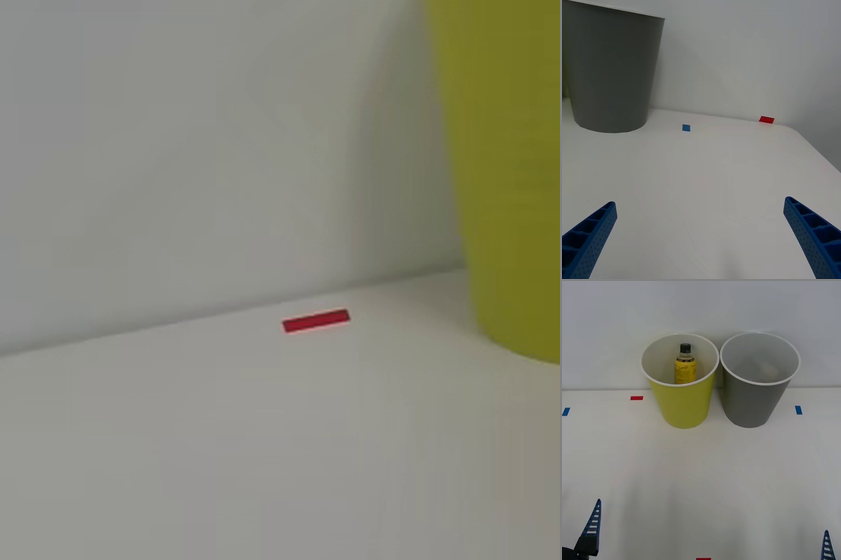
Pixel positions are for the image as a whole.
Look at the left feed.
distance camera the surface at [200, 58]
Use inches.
It's about 20.7 in away.
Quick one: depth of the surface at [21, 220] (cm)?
I'd say 55.9 cm.
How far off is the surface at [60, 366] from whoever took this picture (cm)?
Depth: 57.0 cm.
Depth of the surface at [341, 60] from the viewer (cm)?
It's roughly 53.2 cm from the lens.
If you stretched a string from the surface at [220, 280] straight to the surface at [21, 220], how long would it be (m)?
Best guess: 0.141 m.
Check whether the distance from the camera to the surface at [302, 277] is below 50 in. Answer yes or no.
Yes.
